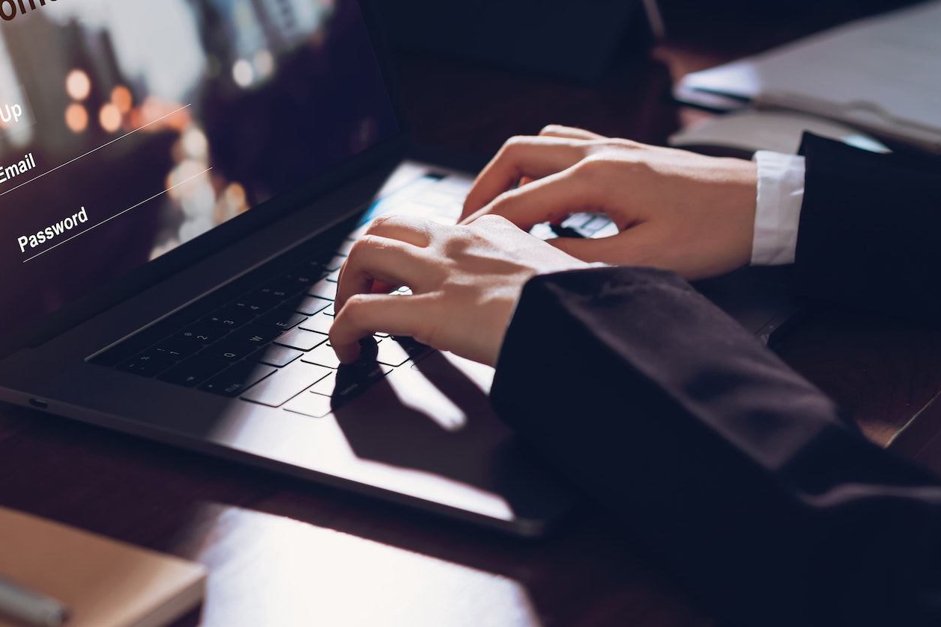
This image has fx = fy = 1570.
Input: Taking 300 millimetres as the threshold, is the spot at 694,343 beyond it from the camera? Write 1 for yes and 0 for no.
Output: 1
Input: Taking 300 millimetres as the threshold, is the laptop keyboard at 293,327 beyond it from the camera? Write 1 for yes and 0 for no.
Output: 1
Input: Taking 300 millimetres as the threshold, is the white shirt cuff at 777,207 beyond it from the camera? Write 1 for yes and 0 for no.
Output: 1
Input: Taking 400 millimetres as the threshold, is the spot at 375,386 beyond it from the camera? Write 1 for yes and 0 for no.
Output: 1
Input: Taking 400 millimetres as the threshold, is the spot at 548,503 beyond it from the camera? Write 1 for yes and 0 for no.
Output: 1
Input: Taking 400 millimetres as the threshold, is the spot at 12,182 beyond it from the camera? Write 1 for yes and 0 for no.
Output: 1
